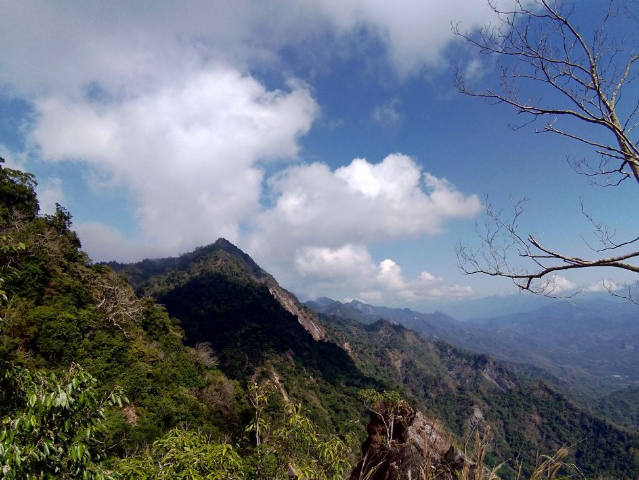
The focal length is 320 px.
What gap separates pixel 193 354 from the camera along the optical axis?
3556cm

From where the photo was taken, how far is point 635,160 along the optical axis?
14.4 feet

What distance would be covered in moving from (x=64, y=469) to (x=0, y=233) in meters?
24.1

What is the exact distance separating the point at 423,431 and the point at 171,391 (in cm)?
2697

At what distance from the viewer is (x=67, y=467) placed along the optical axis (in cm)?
414

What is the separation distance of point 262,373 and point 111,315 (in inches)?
1569

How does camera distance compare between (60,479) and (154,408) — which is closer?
(60,479)

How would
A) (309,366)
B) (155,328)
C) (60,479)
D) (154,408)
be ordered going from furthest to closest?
(309,366) → (155,328) → (154,408) → (60,479)

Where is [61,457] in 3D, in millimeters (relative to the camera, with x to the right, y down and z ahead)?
(-3176, 2674, 4022)

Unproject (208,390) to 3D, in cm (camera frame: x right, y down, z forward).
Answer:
(-1056, 1429, 3092)

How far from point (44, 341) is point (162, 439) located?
1920 centimetres

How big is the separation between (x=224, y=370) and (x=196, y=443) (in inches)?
2269

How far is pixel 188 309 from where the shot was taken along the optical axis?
255 feet

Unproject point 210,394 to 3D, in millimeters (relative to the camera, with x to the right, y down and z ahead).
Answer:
(-10270, 14526, 30619)

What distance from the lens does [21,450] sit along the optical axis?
11.7ft

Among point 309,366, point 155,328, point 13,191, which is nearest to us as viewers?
point 13,191

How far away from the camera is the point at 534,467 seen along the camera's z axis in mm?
2528

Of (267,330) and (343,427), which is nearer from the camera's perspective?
(343,427)

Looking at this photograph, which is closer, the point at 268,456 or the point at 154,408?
the point at 268,456

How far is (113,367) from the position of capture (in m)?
21.8

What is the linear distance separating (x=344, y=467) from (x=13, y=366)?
528 centimetres

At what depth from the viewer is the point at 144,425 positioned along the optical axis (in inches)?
786

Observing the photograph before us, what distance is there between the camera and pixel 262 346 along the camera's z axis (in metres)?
69.1
